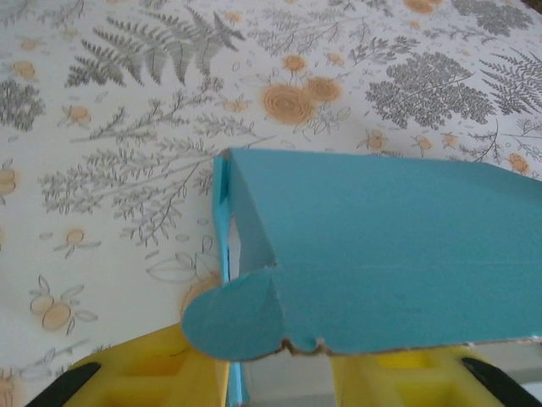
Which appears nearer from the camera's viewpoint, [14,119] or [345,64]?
[14,119]

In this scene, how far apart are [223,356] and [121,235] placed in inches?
5.73

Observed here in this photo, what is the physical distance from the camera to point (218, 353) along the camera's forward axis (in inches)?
2.52

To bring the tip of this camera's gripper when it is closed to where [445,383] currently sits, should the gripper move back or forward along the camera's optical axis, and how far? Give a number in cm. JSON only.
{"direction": "back", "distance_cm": 3.6}

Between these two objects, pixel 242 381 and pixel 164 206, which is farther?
pixel 164 206

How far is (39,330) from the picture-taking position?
15.5 centimetres

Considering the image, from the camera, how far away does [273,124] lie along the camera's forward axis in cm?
25.6

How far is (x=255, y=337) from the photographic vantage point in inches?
2.68

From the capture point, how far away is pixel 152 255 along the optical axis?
18.4cm

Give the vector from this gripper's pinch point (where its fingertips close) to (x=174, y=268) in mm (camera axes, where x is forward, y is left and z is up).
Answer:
(89, 57, -1)

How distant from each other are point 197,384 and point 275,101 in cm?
24.0

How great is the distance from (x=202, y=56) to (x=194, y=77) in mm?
29

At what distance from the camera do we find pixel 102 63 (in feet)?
0.829

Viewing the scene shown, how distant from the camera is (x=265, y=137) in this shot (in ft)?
0.810

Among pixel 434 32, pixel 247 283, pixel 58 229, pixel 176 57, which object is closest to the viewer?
pixel 247 283

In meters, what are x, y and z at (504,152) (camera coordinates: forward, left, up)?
(0.297, -0.210, 0.047)

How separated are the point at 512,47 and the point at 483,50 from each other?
0.054m

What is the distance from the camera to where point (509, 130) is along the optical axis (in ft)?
1.040

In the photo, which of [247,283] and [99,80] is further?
[99,80]

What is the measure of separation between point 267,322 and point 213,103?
8.45 inches

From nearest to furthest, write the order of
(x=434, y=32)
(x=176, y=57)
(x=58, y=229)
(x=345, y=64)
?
(x=58, y=229) → (x=176, y=57) → (x=345, y=64) → (x=434, y=32)

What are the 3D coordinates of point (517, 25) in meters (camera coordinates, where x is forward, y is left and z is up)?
(0.447, -0.332, 0.244)

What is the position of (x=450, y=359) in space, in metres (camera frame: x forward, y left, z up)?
(0.063, -0.034, -0.030)

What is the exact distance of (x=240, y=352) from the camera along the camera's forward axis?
6.5cm

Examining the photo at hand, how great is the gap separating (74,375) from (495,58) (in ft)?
1.605

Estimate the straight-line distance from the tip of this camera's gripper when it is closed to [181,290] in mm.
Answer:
99

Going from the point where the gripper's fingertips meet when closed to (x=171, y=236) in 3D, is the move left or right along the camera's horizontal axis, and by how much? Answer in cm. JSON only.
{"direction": "left", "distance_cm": 6.2}
